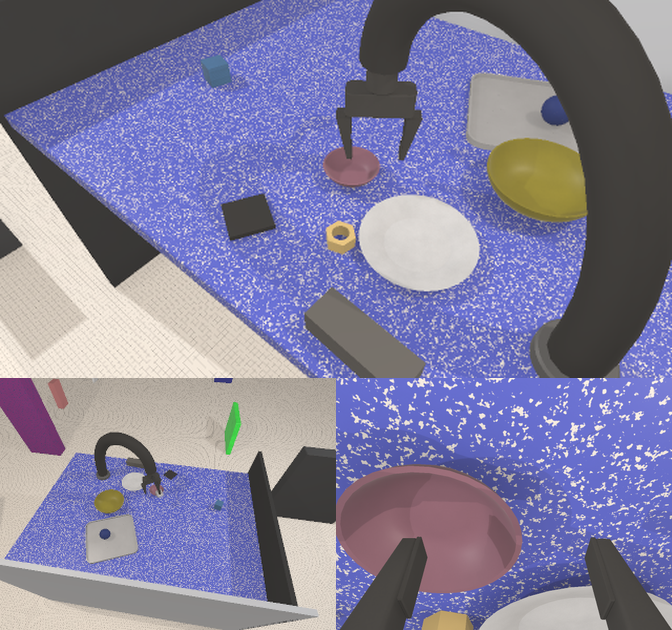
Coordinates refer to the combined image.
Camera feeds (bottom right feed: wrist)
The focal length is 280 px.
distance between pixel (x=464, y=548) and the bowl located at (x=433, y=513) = 31 mm
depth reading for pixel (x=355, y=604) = 223 mm
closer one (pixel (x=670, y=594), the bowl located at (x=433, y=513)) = The bowl located at (x=433, y=513)
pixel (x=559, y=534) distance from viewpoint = 171 mm
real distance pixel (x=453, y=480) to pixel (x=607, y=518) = 92 mm
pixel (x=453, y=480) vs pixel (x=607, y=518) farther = Pixel (x=607, y=518)
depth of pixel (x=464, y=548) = 169 mm
